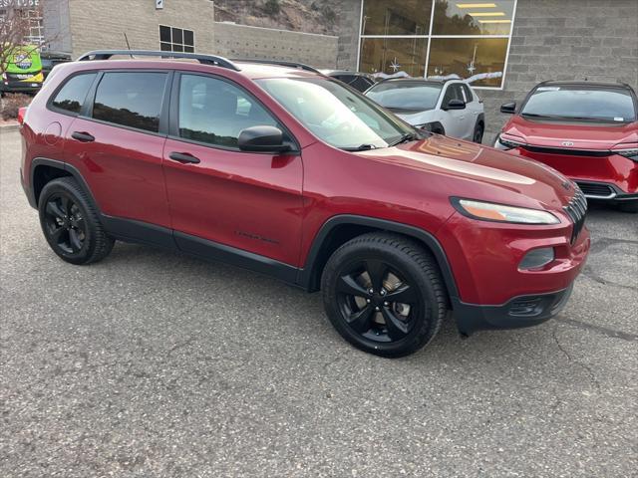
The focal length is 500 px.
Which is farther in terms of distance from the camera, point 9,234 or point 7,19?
point 7,19

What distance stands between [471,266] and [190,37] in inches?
1110

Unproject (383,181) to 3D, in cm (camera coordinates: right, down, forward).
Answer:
(36, -32, 280)

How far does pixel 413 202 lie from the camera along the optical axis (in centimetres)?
271

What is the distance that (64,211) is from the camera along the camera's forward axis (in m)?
4.21

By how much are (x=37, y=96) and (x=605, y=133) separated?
19.7 feet

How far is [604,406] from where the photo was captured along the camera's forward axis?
8.63ft

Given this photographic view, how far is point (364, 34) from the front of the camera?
49.4 feet

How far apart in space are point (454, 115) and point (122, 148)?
6007 mm

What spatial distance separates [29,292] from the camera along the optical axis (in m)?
3.77

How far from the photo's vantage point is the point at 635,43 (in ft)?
39.4

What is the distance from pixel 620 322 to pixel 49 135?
15.1ft

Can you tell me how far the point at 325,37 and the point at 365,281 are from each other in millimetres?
26544

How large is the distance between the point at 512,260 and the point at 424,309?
0.53m

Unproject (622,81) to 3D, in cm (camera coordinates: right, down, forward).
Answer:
(738, -384, 1219)

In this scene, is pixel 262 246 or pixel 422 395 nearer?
pixel 422 395

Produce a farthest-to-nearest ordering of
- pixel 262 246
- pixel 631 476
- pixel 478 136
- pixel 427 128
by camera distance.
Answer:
pixel 478 136
pixel 427 128
pixel 262 246
pixel 631 476

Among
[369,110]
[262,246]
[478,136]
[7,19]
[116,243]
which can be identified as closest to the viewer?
[262,246]

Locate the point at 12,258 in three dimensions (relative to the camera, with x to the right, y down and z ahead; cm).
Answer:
(-270, 17, 441)

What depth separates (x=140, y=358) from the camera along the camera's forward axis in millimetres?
2955

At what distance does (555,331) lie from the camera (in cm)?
340

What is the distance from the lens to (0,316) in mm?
3402

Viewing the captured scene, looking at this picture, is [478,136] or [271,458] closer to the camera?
[271,458]
